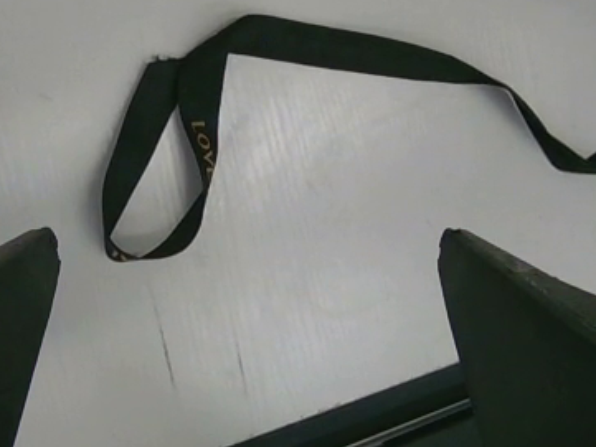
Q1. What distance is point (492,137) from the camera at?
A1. roughly 43.5 cm

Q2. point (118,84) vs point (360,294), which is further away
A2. point (360,294)

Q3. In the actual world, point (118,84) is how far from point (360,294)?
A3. roughly 19.2 cm

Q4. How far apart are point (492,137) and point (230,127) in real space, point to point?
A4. roughly 18.2 cm

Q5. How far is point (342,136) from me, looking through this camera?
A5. roughly 39.3 cm

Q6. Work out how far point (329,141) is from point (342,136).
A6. roughly 0.9 cm

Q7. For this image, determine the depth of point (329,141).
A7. roughly 39.0 cm

